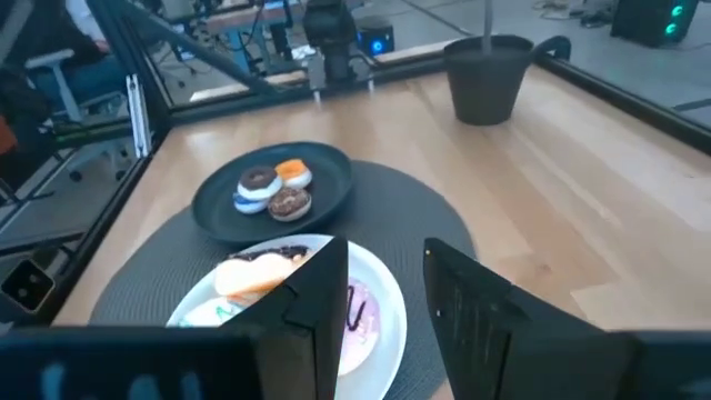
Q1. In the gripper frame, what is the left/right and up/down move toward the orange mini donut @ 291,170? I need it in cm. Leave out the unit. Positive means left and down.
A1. +9.0, +6.5

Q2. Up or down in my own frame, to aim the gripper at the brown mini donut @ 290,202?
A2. down

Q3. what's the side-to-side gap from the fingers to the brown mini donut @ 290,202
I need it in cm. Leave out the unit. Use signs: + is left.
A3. +8.4

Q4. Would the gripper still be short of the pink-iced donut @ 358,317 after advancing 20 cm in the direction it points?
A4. no

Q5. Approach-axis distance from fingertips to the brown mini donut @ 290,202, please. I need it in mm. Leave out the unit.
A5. 283

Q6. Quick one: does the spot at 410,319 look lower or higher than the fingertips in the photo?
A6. lower

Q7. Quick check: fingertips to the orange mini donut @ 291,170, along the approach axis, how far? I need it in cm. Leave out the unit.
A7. 33.3

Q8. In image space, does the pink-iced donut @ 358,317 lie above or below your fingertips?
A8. below

